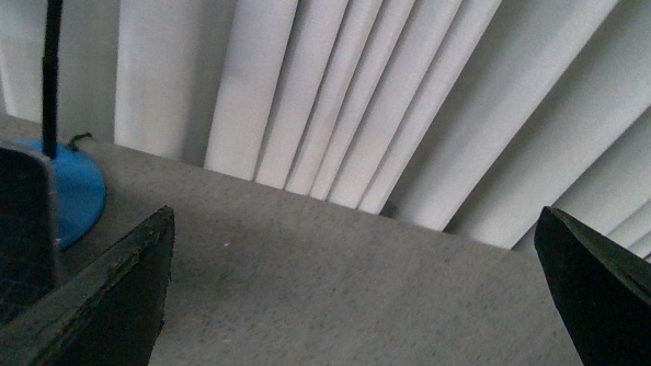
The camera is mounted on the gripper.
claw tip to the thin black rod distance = 0.35 meters.
